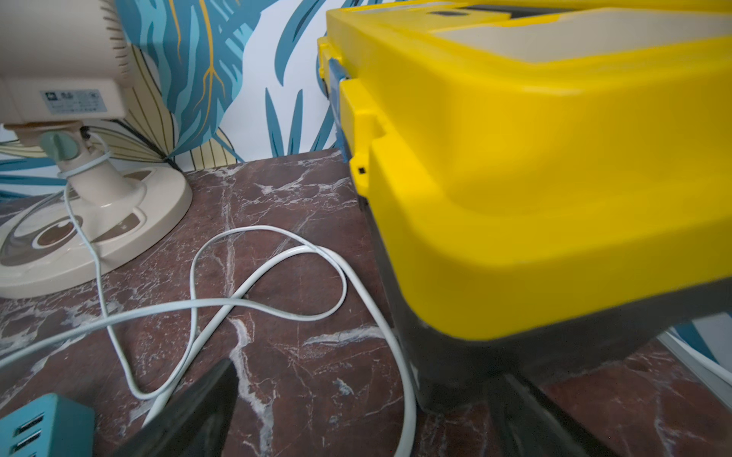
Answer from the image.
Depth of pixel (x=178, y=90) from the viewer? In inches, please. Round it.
Somewhere near 16 in.
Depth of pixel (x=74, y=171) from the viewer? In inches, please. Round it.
Somewhere near 11 in.
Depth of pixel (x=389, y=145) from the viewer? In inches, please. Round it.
Somewhere near 3 in.
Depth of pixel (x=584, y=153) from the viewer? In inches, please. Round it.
Somewhere near 2 in.
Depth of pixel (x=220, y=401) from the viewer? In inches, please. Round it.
Somewhere near 3 in.
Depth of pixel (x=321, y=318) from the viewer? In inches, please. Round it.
Somewhere near 9 in.
